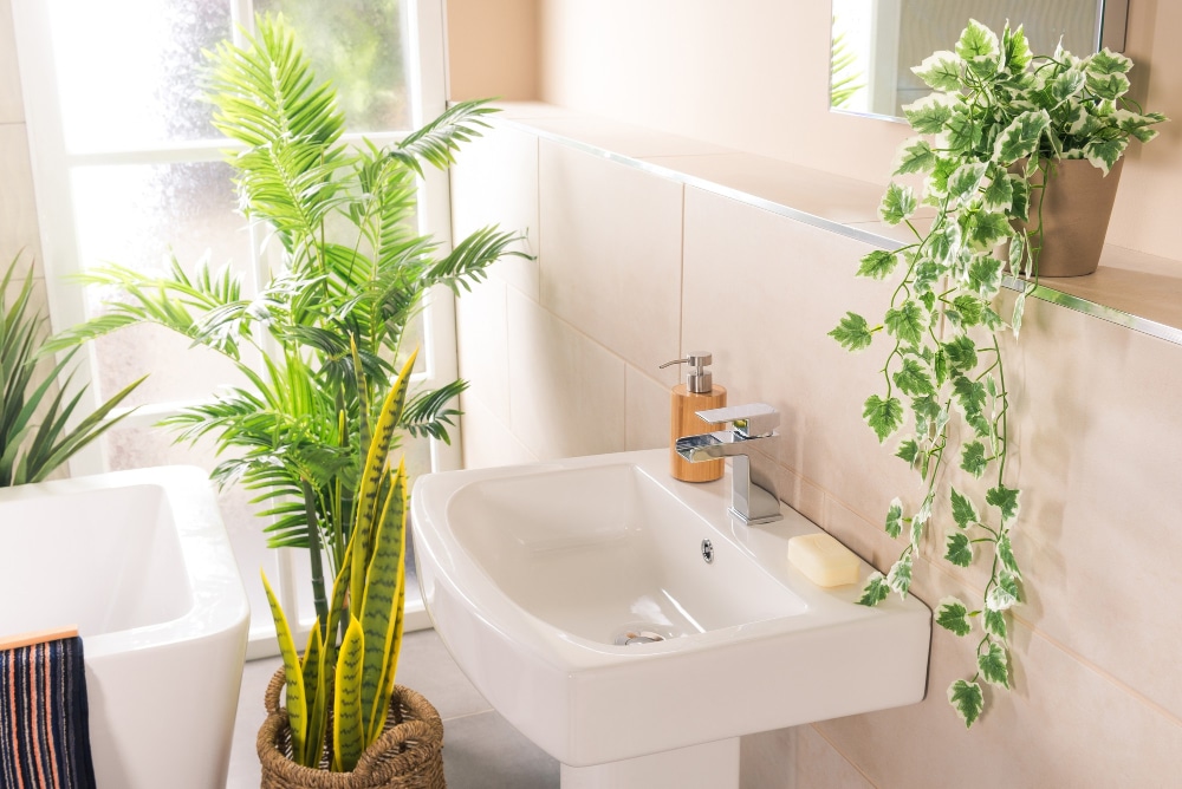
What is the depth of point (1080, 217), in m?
1.172
